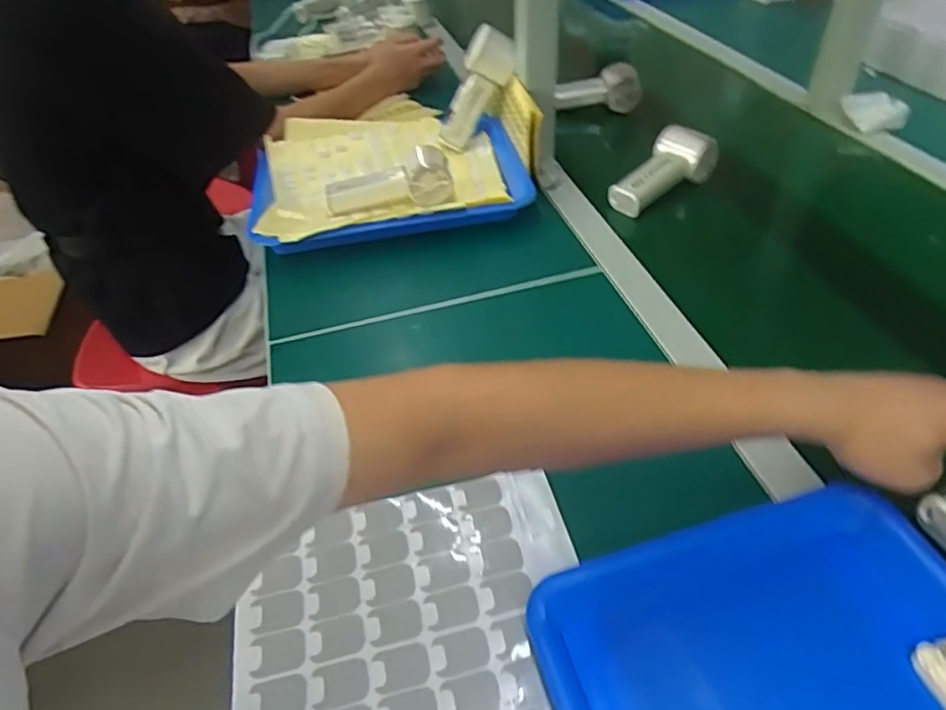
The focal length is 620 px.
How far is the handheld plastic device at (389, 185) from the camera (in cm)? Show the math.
Edges: (327, 203), (449, 170)
Actual size: about 15.6 cm
Size in pixels = sqrt((449 - 327)^2 + (203 - 170)^2) = 126 px
Distance from the camera = focal length * actual size / size in pixels = 620 * 15.6 / 126 = 76.8 cm
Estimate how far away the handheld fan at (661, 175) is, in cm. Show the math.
Edges: (706, 134), (628, 217)
Actual size: about 14.1 cm
Size in pixels = sqrt((706 - 628)^2 + (217 - 134)^2) = 114 px
Distance from the camera = focal length * actual size / size in pixels = 620 * 14.1 / 114 = 76.7 cm
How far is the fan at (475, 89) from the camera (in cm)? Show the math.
Edges: (504, 34), (448, 147)
Actual size: about 17.1 cm
Size in pixels = sqrt((504 - 448)^2 + (147 - 34)^2) = 126 px
Distance from the camera = focal length * actual size / size in pixels = 620 * 17.1 / 126 = 84.1 cm
